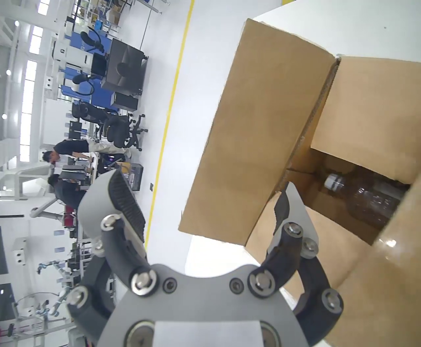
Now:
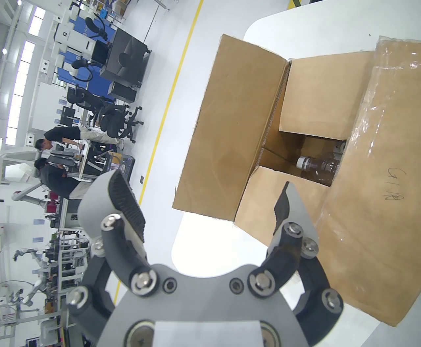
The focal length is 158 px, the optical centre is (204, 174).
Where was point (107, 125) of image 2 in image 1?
[113, 135]
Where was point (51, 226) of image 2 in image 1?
[70, 236]
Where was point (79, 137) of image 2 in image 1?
[87, 150]
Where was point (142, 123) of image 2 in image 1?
[146, 131]
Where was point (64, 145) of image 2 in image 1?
[75, 158]
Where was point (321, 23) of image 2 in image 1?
[326, 17]
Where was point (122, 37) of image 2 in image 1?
[118, 47]
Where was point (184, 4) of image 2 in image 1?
[175, 6]
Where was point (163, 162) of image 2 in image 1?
[170, 168]
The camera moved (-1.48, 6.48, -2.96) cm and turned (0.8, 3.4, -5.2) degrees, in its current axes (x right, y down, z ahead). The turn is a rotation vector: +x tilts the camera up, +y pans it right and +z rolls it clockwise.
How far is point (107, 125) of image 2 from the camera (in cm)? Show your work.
Same point in image 1: (113, 135)
Lens distortion: small
Corrected for the turn = (113, 135) rotated by (-0.8, -3.4, 5.2) degrees = (104, 127)
Disparity in x = 104 - 107 = -3 px, too small to triangulate
Estimated depth ≈ 272.6 cm
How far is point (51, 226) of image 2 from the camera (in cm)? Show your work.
Same point in image 1: (70, 236)
Lens distortion: too large to triangulate
Estimated depth ≈ 429.8 cm
